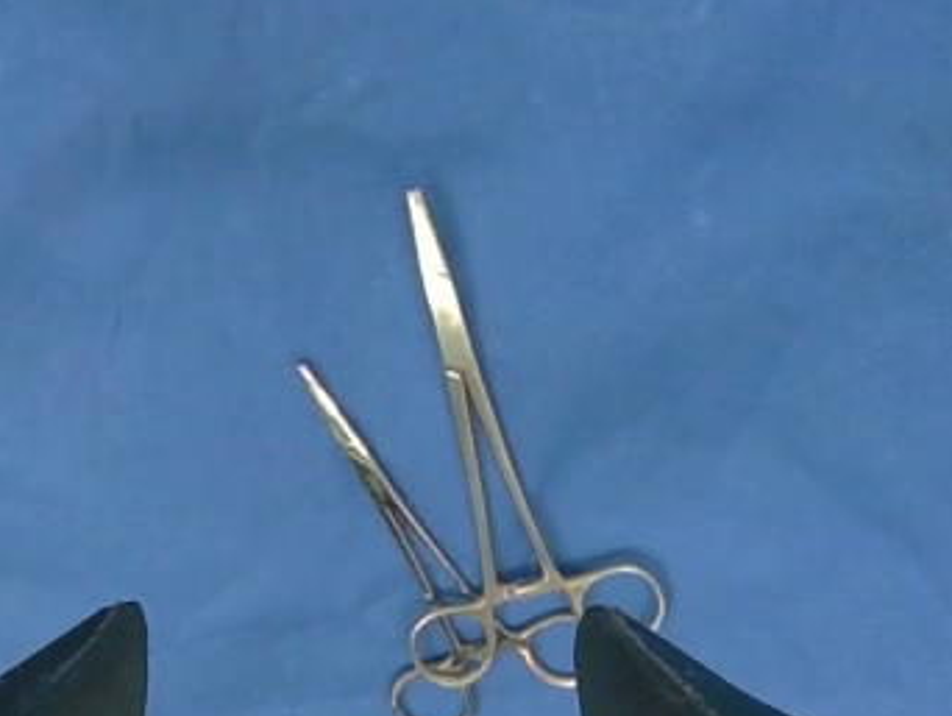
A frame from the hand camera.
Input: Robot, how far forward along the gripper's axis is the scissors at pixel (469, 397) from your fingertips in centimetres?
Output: 10.7
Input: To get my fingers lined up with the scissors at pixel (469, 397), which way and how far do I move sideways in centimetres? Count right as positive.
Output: 2.5
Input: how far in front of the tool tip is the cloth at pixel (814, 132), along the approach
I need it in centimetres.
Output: 12.6
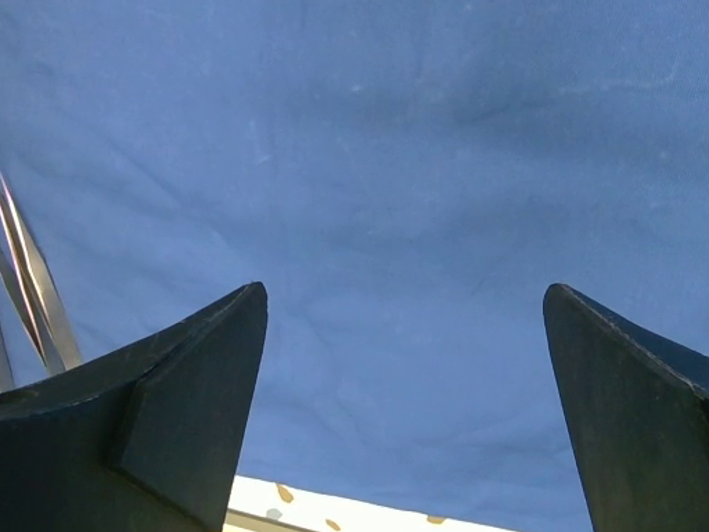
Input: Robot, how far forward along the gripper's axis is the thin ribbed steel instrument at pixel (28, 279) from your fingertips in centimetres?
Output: 9.5
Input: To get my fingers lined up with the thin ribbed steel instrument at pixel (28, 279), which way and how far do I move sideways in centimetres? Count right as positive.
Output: -21.8
